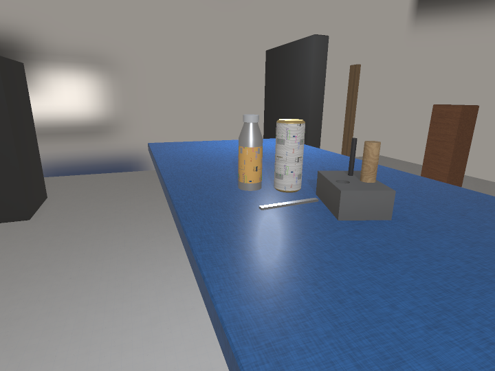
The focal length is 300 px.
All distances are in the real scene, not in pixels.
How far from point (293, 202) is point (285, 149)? About 10 cm.
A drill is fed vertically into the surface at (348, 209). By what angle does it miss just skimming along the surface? About 0 deg.
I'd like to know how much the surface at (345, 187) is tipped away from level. About 1 deg.
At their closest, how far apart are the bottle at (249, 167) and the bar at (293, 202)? About 9 cm.
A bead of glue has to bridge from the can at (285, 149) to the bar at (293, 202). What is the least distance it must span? About 5 cm.
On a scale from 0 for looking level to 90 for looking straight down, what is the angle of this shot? About 16 deg.
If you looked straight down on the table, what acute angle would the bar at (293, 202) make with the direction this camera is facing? About 65 deg.
